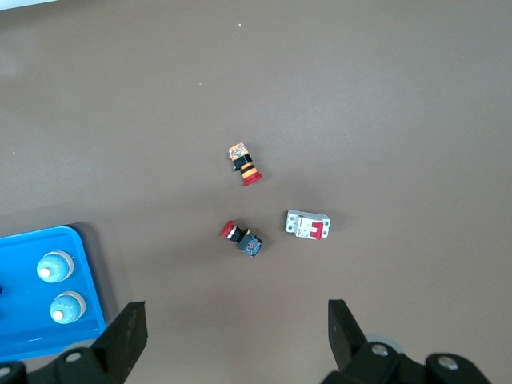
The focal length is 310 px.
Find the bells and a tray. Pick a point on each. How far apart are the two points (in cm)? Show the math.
Bells: pixel (53, 266), depth ≈ 60.2 cm
Tray: pixel (20, 337), depth ≈ 67.7 cm
Offset across the image ≈ 21.1 cm
Depth offset = 67.7 − 60.2 = 7.5 cm
Total distance = √(offset across the image² + depth offset²) = √(21.1² + 7.5²) = 22.4 cm
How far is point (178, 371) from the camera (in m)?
0.67
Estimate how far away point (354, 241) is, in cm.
61.2
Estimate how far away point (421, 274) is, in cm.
61.4
